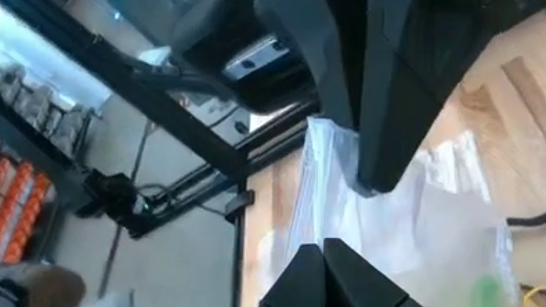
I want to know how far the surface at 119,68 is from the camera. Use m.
Looks like 0.571 meters.
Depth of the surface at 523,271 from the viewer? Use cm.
The depth is 36.1 centimeters.
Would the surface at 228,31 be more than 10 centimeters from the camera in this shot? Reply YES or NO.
YES
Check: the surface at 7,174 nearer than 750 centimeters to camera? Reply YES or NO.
YES
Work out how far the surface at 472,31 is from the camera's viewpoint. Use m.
About 0.145 meters.
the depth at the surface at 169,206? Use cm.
81.1 centimeters.
